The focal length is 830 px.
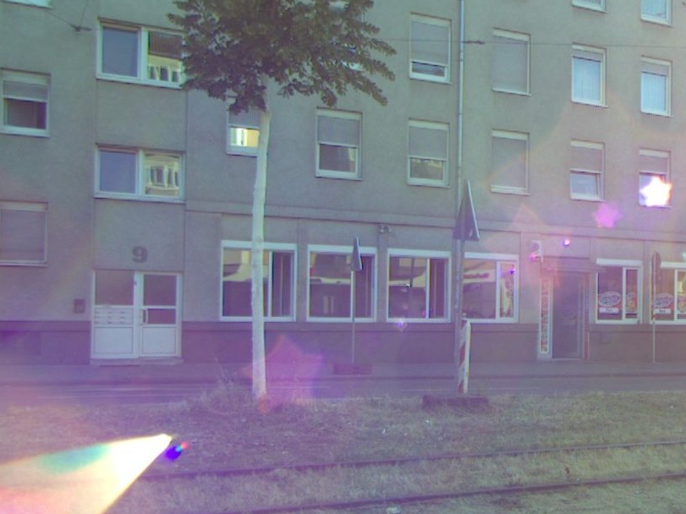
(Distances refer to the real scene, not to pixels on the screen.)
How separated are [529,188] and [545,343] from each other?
4.32 meters

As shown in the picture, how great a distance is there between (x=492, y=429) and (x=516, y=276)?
1436cm

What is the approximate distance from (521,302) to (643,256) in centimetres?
459

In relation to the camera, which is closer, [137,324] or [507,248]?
[137,324]

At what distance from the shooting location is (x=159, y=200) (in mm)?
19990

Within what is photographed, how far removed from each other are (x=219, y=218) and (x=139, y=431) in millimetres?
12234

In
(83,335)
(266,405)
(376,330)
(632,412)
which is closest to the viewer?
(266,405)

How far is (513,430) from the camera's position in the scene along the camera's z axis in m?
8.97

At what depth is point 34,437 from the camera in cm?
816

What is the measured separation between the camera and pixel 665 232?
24742mm

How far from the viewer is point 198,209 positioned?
20217mm

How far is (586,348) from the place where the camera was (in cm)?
2372

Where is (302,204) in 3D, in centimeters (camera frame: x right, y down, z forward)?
(-95, -124, 2098)

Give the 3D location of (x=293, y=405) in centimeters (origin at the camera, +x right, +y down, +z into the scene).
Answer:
(-55, 167, 981)

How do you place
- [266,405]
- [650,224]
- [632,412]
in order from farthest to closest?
[650,224], [632,412], [266,405]

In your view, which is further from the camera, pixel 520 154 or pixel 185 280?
pixel 520 154

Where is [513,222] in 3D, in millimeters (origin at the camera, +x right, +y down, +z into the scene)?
(4773, -932, 22937)

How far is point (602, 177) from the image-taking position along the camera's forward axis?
2405cm

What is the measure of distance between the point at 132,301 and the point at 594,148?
13.5 meters

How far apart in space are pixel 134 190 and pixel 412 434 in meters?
12.8

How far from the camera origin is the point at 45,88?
63.2 ft

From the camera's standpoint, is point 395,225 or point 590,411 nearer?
point 590,411

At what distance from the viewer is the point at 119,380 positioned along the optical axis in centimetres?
1529
